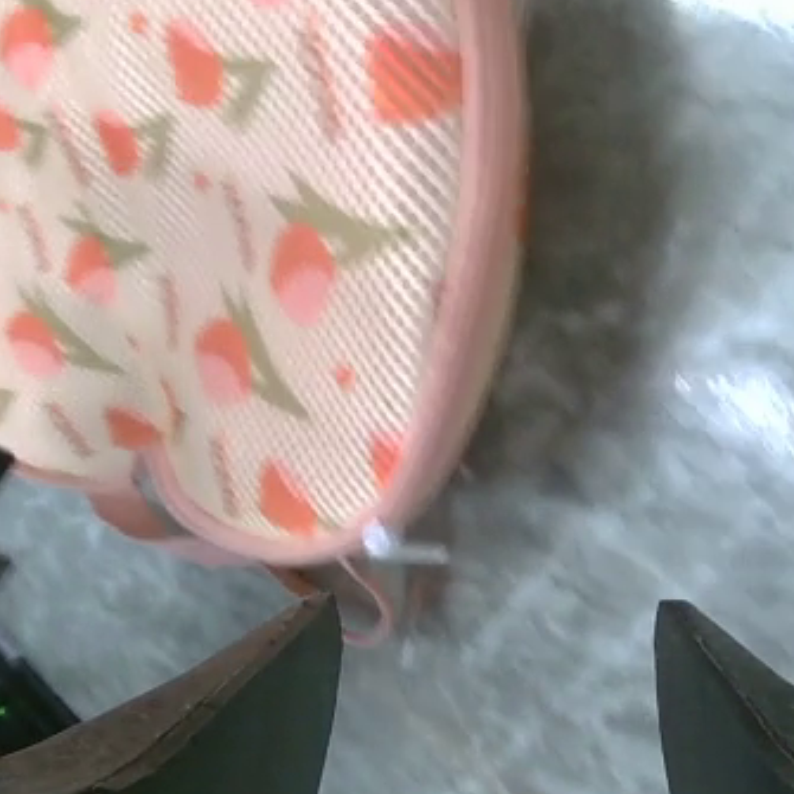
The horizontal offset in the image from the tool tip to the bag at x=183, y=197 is 8.4 cm to the left.
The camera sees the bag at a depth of 24.0 cm.
